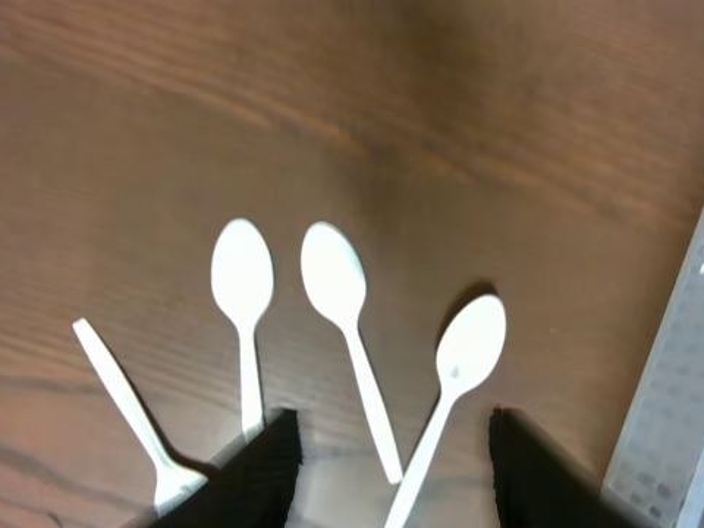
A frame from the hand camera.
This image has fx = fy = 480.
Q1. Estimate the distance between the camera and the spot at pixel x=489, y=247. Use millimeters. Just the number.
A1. 307

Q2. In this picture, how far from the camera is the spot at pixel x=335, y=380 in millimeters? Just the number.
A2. 302

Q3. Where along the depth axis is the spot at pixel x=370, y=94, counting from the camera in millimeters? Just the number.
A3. 310

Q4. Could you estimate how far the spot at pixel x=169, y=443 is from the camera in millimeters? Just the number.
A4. 300

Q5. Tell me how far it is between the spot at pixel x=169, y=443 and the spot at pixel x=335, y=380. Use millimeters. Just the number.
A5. 108

